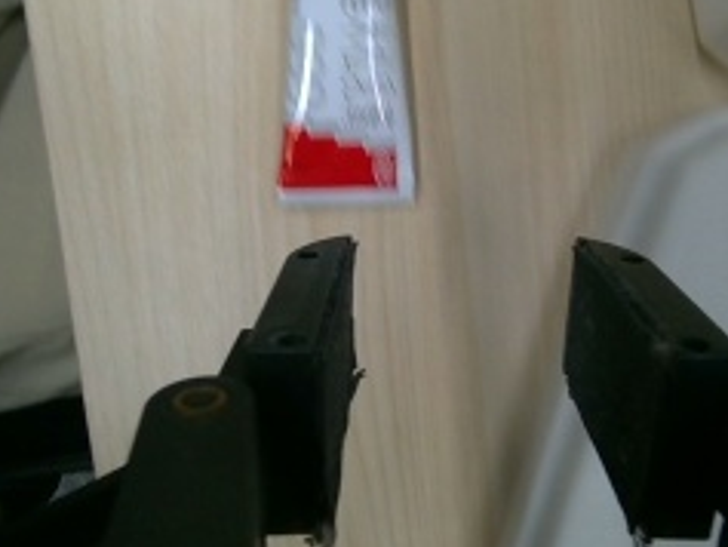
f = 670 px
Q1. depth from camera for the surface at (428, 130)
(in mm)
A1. Approx. 171mm.

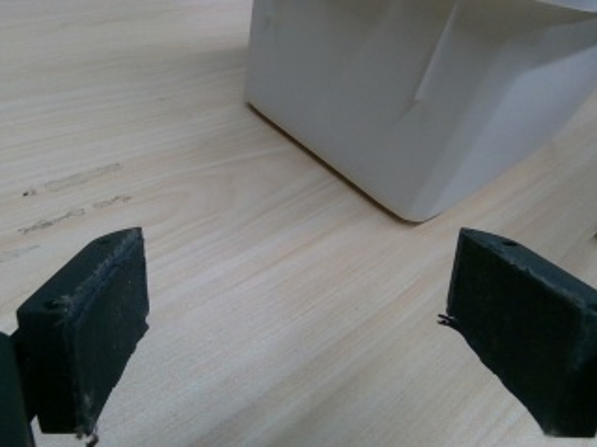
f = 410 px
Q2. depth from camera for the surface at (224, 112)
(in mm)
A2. Approx. 291mm.

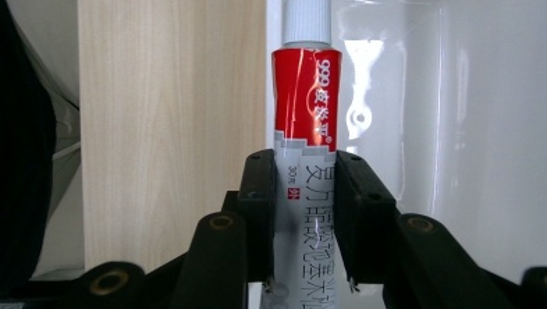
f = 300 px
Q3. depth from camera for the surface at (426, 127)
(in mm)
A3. Approx. 286mm.

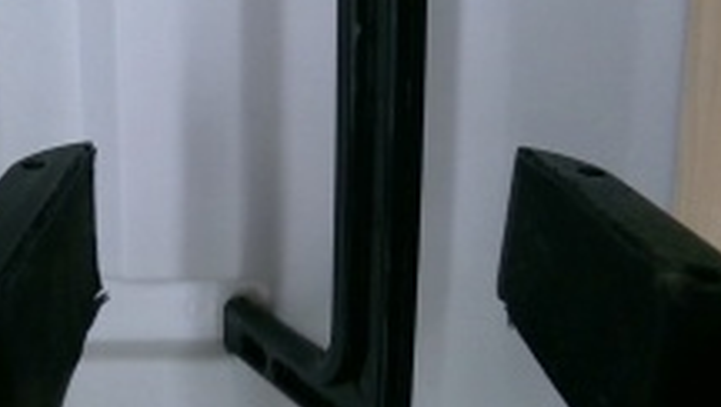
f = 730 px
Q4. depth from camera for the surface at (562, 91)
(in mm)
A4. Approx. 139mm.

